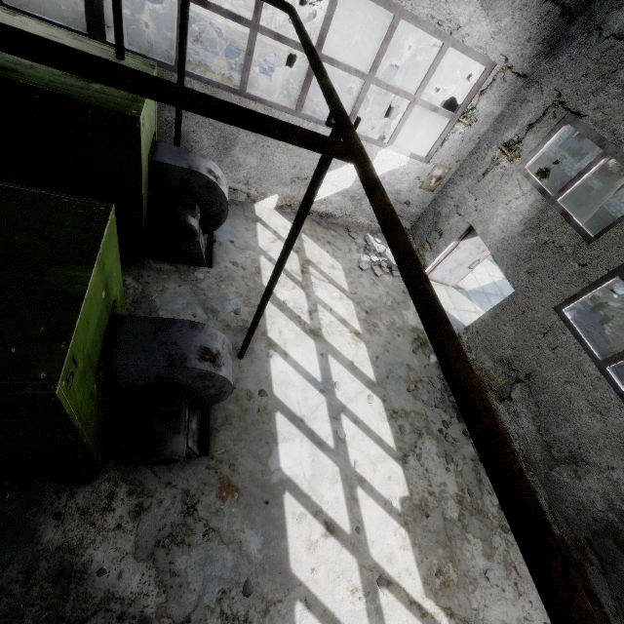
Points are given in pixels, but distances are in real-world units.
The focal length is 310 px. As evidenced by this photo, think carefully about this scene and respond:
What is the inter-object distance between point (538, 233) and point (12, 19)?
10.0 metres

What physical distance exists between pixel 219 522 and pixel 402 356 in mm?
5219

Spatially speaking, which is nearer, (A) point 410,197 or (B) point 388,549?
(B) point 388,549

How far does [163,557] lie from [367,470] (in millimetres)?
3390

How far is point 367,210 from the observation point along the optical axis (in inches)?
392

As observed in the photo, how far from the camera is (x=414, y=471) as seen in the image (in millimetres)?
6066

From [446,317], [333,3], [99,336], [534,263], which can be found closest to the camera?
[446,317]

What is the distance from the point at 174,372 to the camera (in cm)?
368

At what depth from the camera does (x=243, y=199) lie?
8.92 meters

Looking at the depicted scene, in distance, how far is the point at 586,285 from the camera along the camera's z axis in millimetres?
6055

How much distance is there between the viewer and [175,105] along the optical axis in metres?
1.95

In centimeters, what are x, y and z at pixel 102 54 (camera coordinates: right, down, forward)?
(-329, -405, 490)

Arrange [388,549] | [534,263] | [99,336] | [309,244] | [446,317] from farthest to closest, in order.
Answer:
1. [309,244]
2. [534,263]
3. [388,549]
4. [99,336]
5. [446,317]

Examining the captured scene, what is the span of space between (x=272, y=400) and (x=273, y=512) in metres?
1.77

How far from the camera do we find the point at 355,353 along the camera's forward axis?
23.8 ft

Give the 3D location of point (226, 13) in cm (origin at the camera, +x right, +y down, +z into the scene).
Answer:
(-158, -552, 577)

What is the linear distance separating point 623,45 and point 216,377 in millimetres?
9354

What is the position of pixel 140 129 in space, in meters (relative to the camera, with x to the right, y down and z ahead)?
(-2.42, -2.58, 4.41)

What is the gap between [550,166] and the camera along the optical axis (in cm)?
2506

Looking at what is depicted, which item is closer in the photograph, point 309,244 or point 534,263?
point 534,263

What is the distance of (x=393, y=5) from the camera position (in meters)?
6.06

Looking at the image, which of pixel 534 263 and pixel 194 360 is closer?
pixel 194 360

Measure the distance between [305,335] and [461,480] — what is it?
14.3 feet
